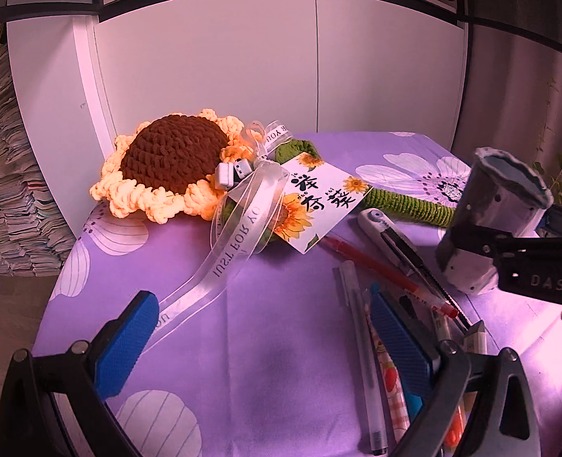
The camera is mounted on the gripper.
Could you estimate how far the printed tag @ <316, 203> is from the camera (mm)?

222mm

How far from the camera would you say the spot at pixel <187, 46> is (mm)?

422mm

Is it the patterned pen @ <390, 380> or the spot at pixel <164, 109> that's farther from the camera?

the spot at pixel <164, 109>

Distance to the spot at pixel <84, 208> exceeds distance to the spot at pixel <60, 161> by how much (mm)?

106mm

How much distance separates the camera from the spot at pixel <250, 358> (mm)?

146mm

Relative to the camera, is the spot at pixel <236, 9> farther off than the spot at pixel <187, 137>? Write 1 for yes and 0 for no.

1

